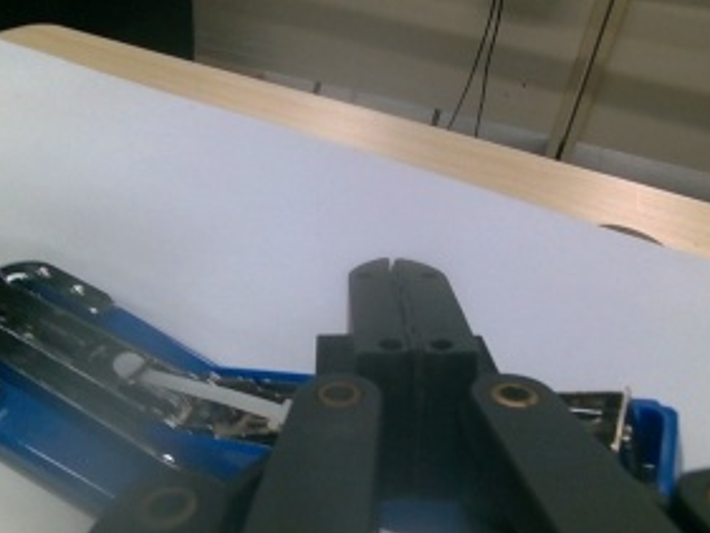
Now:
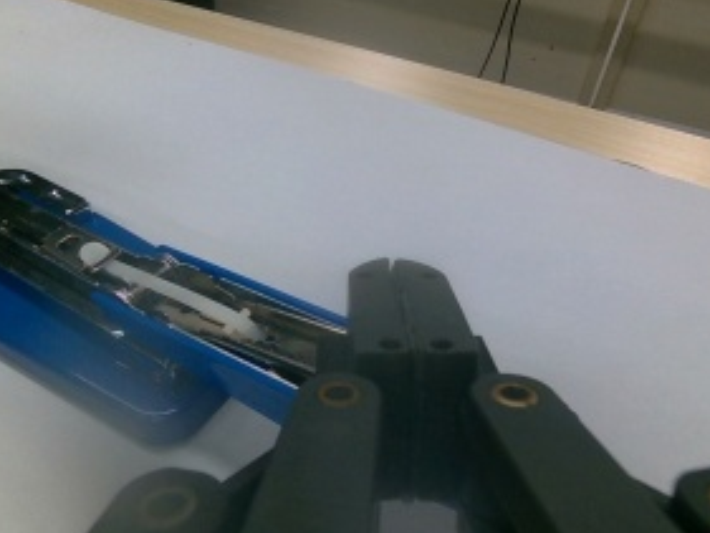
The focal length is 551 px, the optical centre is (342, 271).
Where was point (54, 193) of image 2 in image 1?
[76, 288]
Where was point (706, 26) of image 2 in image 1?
[670, 67]
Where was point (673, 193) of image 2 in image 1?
[681, 267]
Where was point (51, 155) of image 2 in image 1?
[63, 236]
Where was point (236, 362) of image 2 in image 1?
hidden
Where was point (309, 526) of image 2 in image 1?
on the gripper
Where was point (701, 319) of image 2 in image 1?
out of view
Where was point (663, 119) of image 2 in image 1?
[632, 154]
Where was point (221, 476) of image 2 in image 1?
out of view
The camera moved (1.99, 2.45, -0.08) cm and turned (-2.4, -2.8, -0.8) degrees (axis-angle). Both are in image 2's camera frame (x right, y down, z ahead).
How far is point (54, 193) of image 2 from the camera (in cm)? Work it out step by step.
Same point in image 1: (76, 288)
Lens distortion: small
Without the rotation = (76, 288) rotated by (2.4, 2.8, 0.8) degrees = (108, 261)
Shift in y = 261 - 193 = 68 px
Pixels from centre = 261 - 271 = -10 px
Depth = (focal length * move down - pixels from centre * move ahead) / shift = (551 * 2.45 - (-10) * (-0.08)) / 68 = (1349.95 - 0.8) / 68 = 1349.15 / 68 = 19.8 cm
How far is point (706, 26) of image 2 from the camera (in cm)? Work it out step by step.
Same point in image 1: (670, 67)
Lens distortion: small
Without the rotation = (670, 67) rotated by (2.4, 2.8, 0.8) degrees = (717, 38)
Shift in y = 38 - 26 = 12 px
Pixels from centre = 38 - 271 = -233 px
Depth = (focal length * move down - pixels from centre * move ahead) / shift = (551 * 2.45 - (-233) * (-0.08)) / 12 = (1349.95 - 18.64) / 12 = 1331.31 / 12 = 110.9 cm
